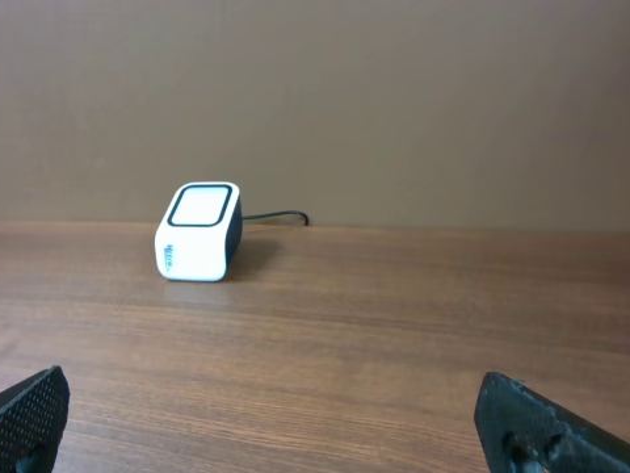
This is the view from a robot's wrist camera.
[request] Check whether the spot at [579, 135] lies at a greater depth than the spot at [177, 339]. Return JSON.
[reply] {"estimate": true}
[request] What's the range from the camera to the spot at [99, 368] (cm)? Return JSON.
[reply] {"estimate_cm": 37.2}
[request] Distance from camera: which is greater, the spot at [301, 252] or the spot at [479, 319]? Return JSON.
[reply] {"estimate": "spot at [301, 252]"}
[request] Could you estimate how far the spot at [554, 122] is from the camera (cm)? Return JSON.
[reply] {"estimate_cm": 55.4}
